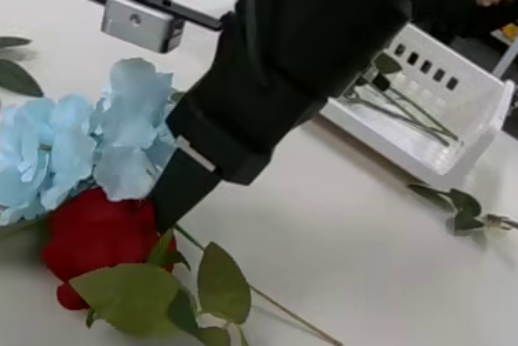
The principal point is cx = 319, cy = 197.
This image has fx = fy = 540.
The camera defines the axes x right, y down, z forward. What's the position of the red rose relative to it in millimeters?
Answer:
[-134, 19, 317]
Write the position of the green leaf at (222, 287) relative to the camera as x, y, z, in millimeters, using the axes x right, y down, z forward.
Answer:
[-61, 57, 343]
